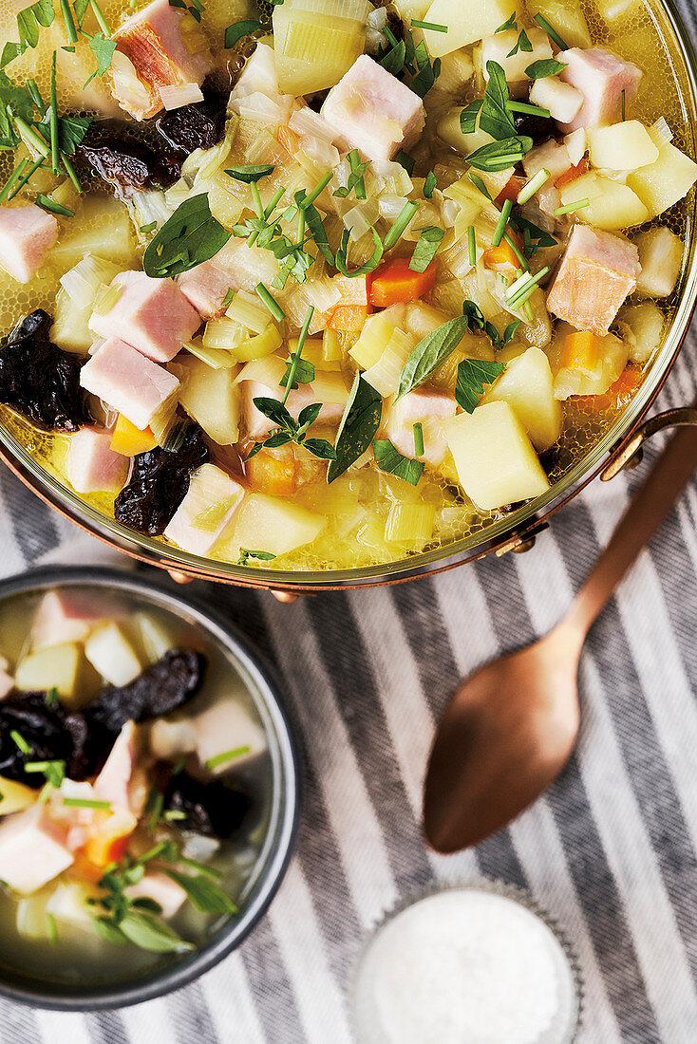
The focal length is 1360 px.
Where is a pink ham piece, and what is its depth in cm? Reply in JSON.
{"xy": [593, 279], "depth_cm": 33.4}
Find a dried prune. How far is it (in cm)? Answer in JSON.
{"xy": [148, 692], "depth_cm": 43.6}
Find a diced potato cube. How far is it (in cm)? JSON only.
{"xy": [495, 456], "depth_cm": 33.8}
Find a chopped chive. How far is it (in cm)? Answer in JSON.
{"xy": [54, 121], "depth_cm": 33.5}
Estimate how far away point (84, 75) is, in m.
0.342
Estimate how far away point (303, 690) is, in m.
0.458
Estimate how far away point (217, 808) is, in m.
0.435
